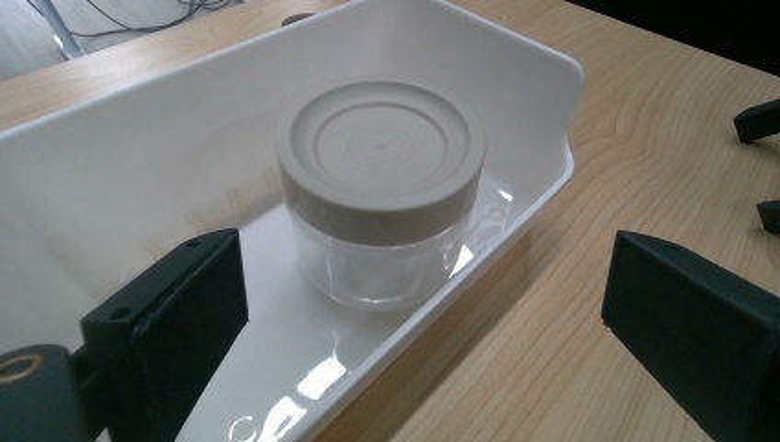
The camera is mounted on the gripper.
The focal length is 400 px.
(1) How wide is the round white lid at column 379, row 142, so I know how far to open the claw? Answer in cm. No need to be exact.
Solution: 7 centimetres
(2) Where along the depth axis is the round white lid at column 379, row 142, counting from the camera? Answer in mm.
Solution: 157 millimetres
